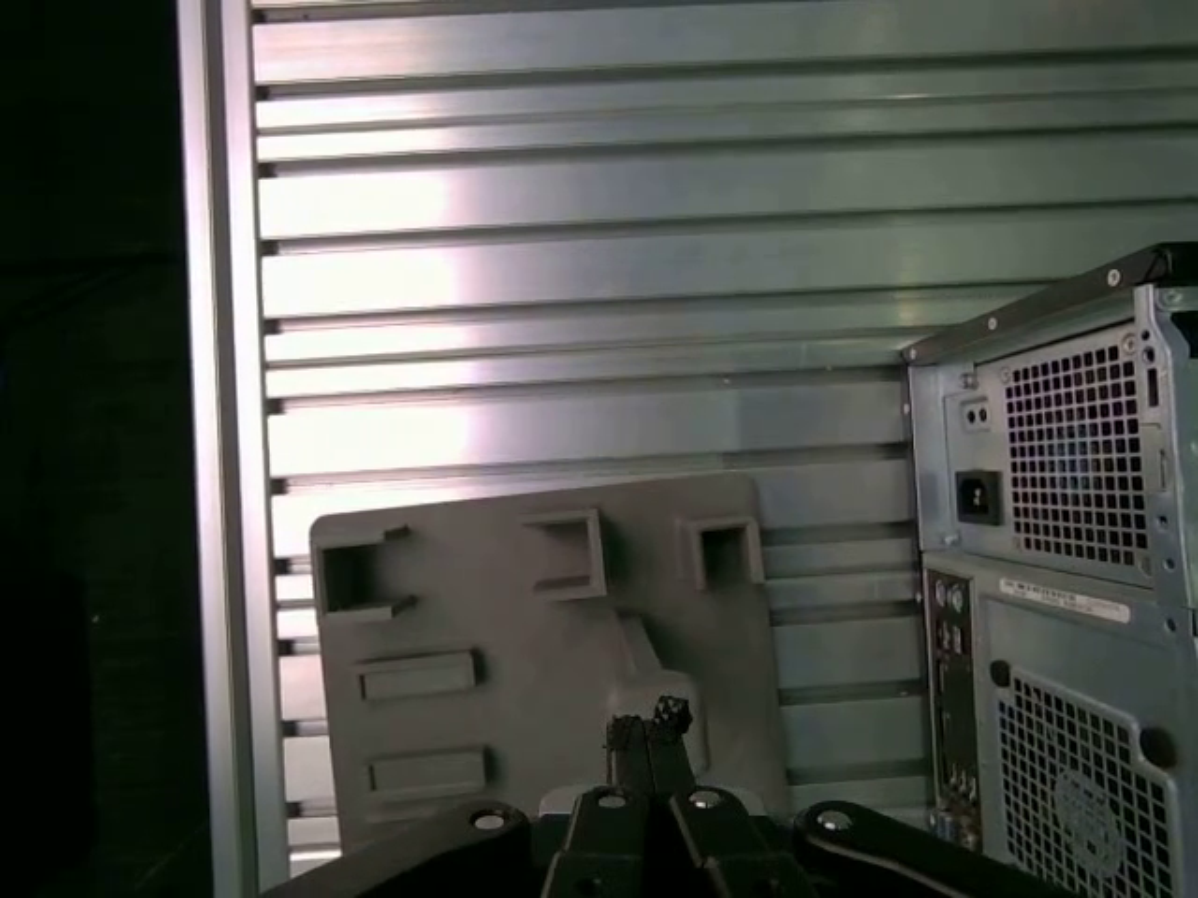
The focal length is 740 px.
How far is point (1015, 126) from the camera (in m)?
0.378
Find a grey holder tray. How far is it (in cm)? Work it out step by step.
Position in the image: (493, 627)
Edge pixels: (326, 681), (771, 641)
Span in pixels = √((771 - 326)² + (681 - 641)²) = 447 px
True span ≈ 21.6 cm
Depth = focal length · true span / span in pixels = 740 · 21.6 / 447 = 35.8 cm
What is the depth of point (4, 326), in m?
1.139
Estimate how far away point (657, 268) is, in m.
0.371
